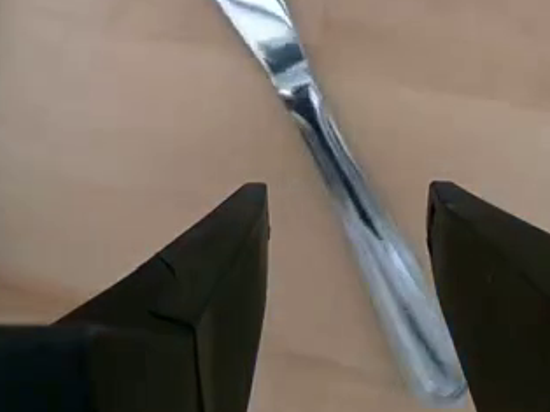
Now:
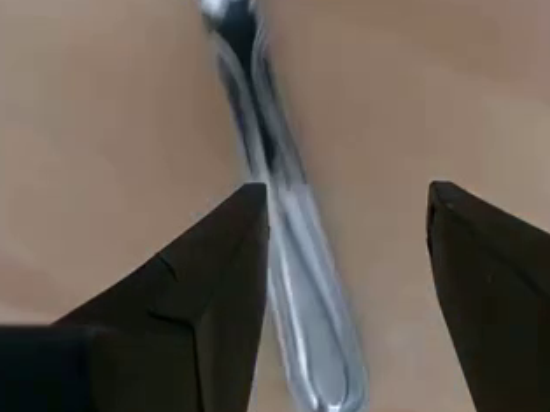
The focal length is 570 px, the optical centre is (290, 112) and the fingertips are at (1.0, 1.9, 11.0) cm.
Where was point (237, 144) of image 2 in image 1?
[322, 186]
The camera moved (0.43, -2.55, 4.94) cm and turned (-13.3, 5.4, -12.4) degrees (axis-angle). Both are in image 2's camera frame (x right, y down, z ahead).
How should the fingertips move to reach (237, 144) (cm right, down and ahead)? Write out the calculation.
Same point in image 1: (322, 186)
Lens distortion: small
With the camera's turn undone = (322, 186) rotated by (13.3, -5.4, 12.4) degrees = (266, 53)
Shift in y = 53 − 144 = -91 px
Pixels from centre = 53 − 112 = -59 px
Depth = (focal length × move down − pixels from centre × move ahead) / shift = (570 × (-2.55) − (-59) × 4.94) / (-91) = (-1453.5 − (-291.46)) / (-91) = -1162.04 / (-91) = 12.8 cm
Right of the camera = (x − centre x) × depth / focal length = (237 − 290) × 12.8 / 570 = -1.2 cm
Down from the camera = (y − centre y) × depth / focal length = (144 − 112) × 12.8 / 570 = 0.7 cm
From the fingertips = (right, down, depth) − fingertips = (-1.2, 0.7, 12.8) − (1.0, 1.9, 11.0) = (-2.2, -1.2, 1.8) cm
Between the fingers? no
